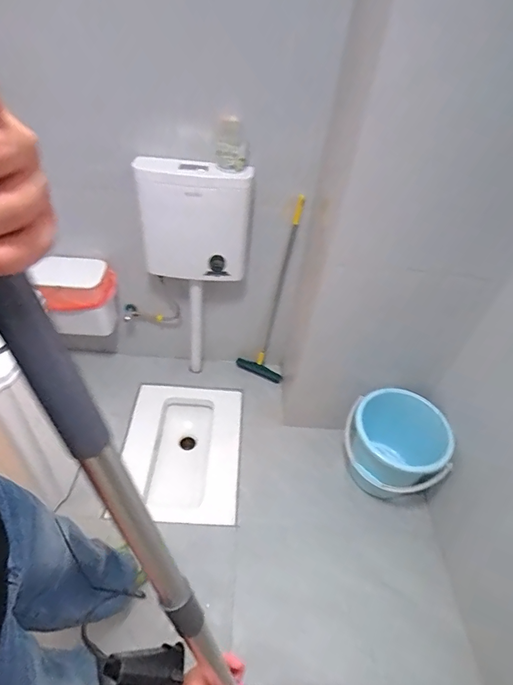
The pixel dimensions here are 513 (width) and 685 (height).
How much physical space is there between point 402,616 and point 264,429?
753 mm

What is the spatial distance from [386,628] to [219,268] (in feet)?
3.801

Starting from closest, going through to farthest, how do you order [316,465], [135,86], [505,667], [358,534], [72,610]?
1. [72,610]
2. [505,667]
3. [135,86]
4. [358,534]
5. [316,465]

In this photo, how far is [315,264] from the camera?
131.4cm

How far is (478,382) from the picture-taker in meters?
1.181

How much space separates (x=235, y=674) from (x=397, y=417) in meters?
1.090

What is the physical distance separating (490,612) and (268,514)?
68.3 centimetres

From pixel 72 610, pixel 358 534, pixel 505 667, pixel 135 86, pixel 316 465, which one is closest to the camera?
pixel 72 610

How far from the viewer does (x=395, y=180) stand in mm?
996

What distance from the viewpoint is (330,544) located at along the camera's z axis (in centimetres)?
131.7

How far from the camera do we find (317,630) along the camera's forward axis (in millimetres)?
1092

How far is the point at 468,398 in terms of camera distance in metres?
1.231

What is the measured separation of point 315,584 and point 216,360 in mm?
916

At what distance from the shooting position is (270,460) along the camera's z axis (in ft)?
5.098

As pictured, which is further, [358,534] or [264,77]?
[358,534]

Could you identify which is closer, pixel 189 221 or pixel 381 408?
pixel 189 221

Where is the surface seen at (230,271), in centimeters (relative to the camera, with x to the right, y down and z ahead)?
(-8.7, -23.6, 133.1)

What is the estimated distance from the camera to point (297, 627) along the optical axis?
109.7cm

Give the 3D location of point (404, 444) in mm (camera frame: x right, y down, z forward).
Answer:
(525, 361, 1409)

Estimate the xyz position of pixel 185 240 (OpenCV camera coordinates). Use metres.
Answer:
(-0.230, -0.332, 1.298)

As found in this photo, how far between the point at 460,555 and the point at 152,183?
1.429 m

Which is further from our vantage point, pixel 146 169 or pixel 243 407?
pixel 243 407

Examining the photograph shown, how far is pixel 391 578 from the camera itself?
1.198m
